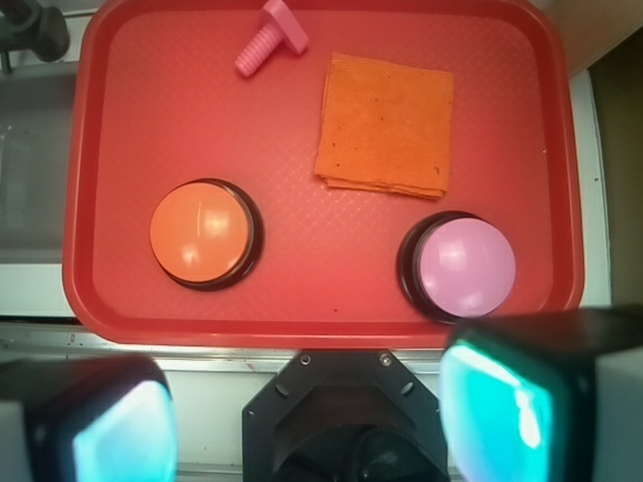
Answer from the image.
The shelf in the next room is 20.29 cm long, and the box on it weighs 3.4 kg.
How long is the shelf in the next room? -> The shelf in the next room is 20.29 cm long.
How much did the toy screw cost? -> I can't tell the toy screw's price from the photo.
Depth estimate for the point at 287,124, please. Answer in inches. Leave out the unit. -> 11.8
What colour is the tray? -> The tray is red.
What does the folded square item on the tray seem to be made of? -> It seems to be made of soft cloth.
